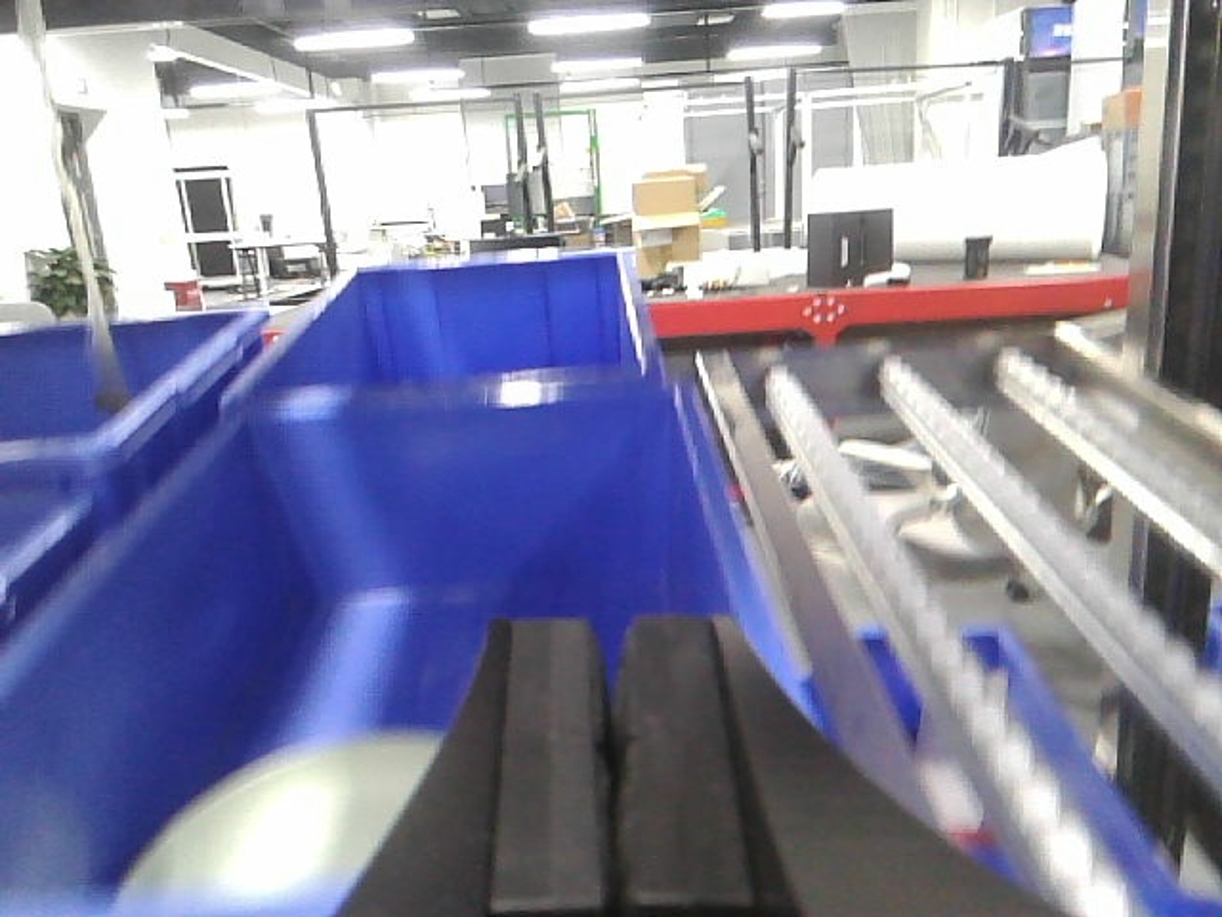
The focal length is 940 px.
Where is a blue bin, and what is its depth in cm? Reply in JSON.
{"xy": [545, 310], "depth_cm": 113.1}
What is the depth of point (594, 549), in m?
0.752
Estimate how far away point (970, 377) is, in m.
1.288
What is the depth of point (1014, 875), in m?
0.532
